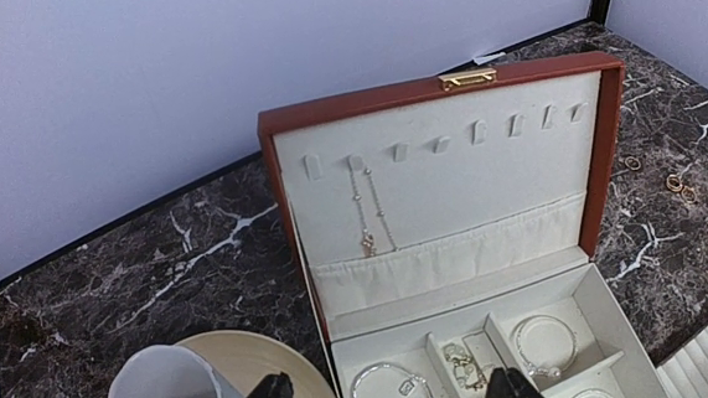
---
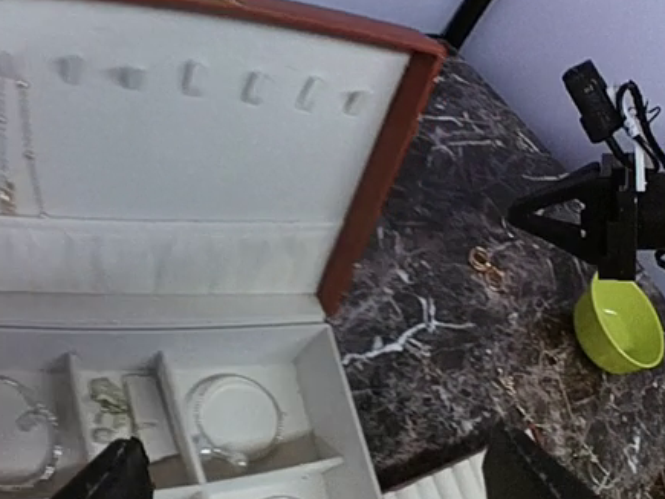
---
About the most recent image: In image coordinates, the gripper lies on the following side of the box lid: right.
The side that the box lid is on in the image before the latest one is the right.
